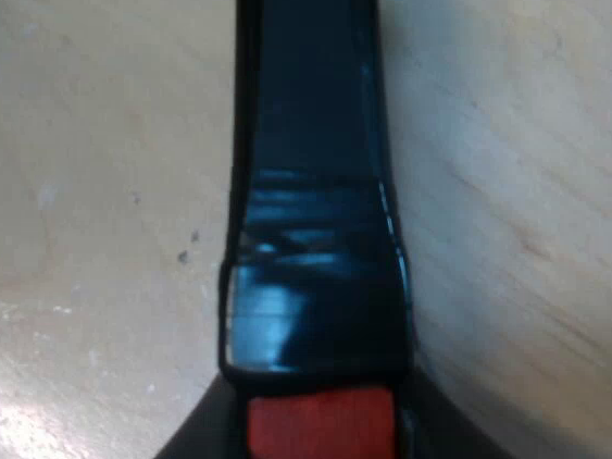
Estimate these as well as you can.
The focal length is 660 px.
A straight line from the glossy dark handle at (315, 193) to the point at (423, 413) would be four centimetres long.
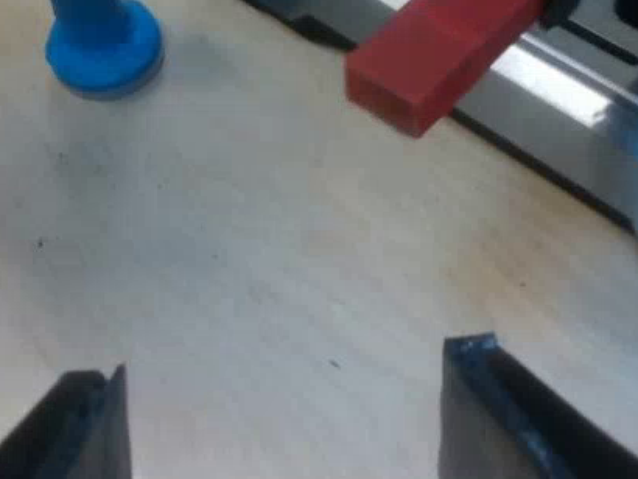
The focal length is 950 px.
A straight line from the blue tamper at (91, 14) to the point at (151, 190) would be eight centimetres long.
